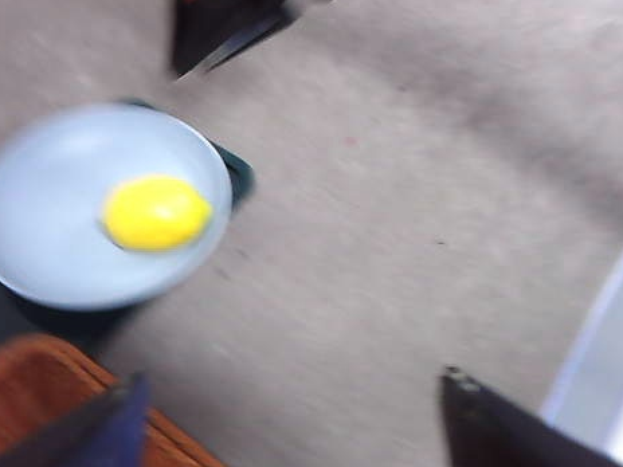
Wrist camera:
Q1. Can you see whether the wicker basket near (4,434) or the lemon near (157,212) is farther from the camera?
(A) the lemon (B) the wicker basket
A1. (A)

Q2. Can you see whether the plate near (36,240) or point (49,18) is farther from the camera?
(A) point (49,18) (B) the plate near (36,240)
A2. (A)

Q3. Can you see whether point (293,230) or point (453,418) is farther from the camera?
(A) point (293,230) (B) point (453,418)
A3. (A)

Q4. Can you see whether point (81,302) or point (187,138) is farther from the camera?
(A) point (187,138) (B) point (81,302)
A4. (A)

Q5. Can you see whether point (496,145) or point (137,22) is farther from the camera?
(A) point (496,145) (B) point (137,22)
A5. (B)

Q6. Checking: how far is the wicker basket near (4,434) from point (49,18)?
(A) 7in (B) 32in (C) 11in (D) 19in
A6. (D)

